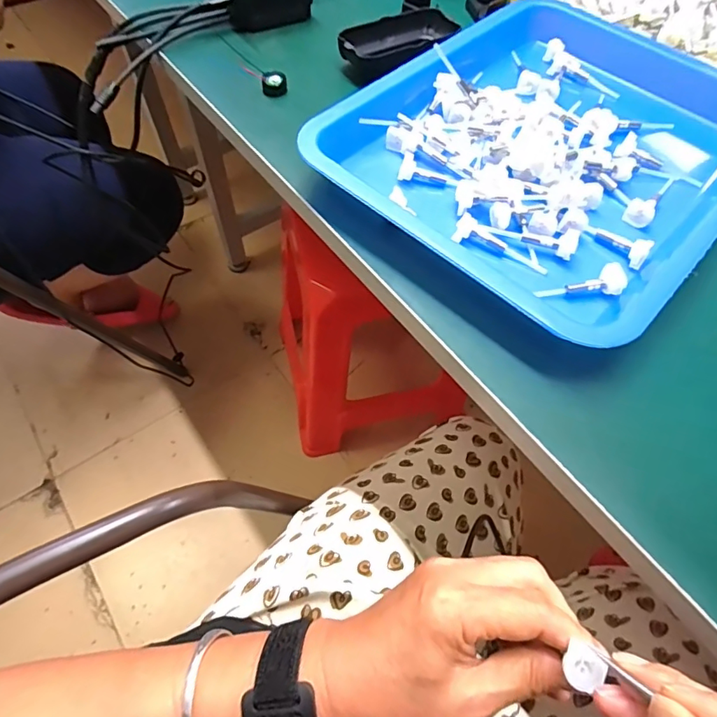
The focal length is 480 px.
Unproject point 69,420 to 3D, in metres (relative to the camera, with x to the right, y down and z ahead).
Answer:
(-0.651, 0.140, 1.092)

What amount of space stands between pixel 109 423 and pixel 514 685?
107.9cm

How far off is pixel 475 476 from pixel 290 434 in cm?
61.6

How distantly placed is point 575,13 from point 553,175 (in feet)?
0.717

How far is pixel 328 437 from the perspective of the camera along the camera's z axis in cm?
96.1

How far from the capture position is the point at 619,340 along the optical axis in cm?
26.6

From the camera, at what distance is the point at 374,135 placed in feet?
1.242

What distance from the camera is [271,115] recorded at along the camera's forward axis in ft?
1.358

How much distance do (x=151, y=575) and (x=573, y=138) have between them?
0.962m

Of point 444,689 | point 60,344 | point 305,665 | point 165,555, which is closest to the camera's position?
point 444,689

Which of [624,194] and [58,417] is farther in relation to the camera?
[58,417]

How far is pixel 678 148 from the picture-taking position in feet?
1.278

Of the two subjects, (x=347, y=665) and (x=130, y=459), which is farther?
(x=130, y=459)

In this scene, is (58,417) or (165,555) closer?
(165,555)

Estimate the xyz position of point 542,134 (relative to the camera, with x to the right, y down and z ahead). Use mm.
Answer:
(140, -170, 367)

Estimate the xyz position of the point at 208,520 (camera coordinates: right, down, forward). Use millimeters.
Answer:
(-295, 319, 953)

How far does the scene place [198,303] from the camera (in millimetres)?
1276

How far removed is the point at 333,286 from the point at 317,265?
37 millimetres

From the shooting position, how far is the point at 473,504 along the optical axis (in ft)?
1.611

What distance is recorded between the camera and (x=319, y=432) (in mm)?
943

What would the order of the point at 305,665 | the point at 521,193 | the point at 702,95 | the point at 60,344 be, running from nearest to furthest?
1. the point at 305,665
2. the point at 521,193
3. the point at 702,95
4. the point at 60,344

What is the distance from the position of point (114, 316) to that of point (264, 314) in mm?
340

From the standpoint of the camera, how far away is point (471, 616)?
0.699ft
